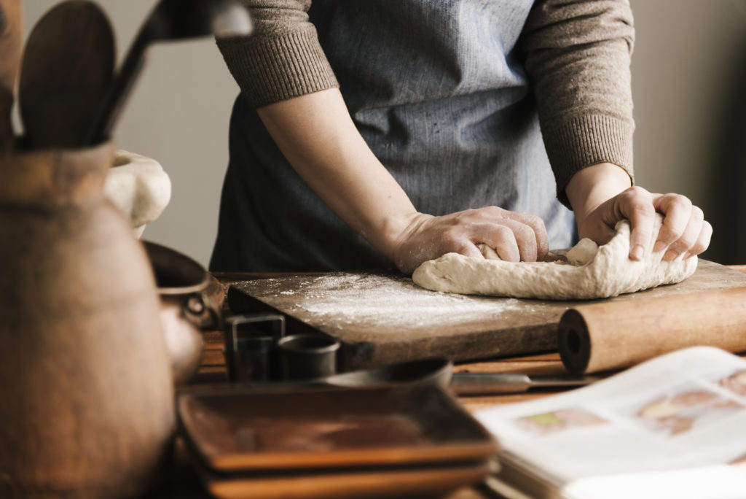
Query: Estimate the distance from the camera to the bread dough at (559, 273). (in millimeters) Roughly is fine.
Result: 1187
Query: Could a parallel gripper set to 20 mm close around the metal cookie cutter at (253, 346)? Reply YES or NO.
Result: NO.
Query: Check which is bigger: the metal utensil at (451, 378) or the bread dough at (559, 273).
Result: bread dough
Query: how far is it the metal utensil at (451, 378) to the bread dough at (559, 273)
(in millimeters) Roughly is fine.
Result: 338
